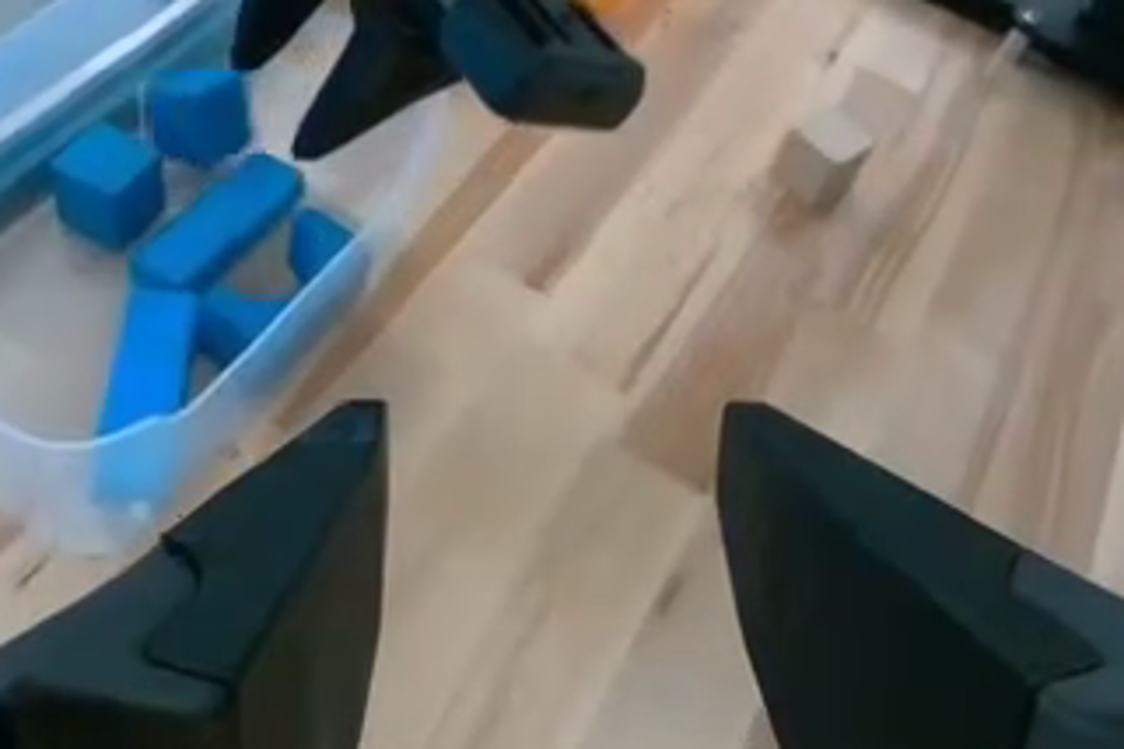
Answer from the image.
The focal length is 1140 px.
In this image, would the plain light-wood block @ [824, 152] be right or left of the blue cube @ [106, 183]?

right

Does the blue cube @ [106, 183] span less than 60 mm in width? (Y/N)

Y

